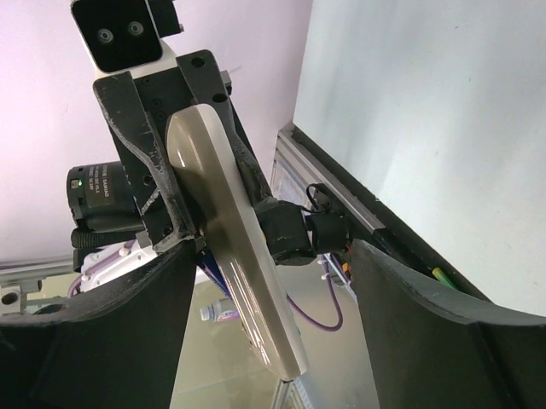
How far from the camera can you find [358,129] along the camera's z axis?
19.07 inches

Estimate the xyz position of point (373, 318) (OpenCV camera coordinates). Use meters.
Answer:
(0.033, 0.038, 0.114)

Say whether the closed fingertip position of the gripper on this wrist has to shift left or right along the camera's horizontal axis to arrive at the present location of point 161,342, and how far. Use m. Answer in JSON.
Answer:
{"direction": "left", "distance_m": 0.034}

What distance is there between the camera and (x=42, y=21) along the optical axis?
49.1cm

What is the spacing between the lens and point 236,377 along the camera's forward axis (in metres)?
1.618

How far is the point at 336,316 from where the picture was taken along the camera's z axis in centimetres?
58.7

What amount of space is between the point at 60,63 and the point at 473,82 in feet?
1.917

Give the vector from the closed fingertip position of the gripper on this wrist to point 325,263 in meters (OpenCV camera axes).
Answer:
(0.088, 0.084, 0.443)

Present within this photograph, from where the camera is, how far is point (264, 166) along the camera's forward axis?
0.783 meters

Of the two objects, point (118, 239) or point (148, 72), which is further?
point (118, 239)

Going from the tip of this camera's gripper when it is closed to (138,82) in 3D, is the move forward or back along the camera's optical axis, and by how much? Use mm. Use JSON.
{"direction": "forward", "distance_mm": 44}

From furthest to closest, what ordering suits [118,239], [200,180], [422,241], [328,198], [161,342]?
1. [328,198]
2. [422,241]
3. [118,239]
4. [200,180]
5. [161,342]

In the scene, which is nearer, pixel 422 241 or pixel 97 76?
pixel 97 76

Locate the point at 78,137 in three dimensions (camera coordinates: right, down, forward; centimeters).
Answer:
(-36.0, -12.6, 60.1)

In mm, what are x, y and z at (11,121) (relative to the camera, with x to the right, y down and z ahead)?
(-442, -142, 549)

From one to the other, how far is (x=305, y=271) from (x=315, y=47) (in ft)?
1.394

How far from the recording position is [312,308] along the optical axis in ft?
2.216

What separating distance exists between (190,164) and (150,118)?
6.9 cm

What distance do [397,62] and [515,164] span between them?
7.47 inches

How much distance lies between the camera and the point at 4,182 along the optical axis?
600mm

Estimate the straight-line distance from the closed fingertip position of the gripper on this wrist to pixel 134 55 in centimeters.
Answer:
15.4

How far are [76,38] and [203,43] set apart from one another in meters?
0.199

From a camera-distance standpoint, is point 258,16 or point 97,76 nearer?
point 97,76

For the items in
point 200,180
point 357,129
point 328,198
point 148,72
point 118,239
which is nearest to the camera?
point 200,180

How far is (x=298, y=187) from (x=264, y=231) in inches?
9.71

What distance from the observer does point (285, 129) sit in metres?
0.737

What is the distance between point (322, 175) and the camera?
0.584 meters
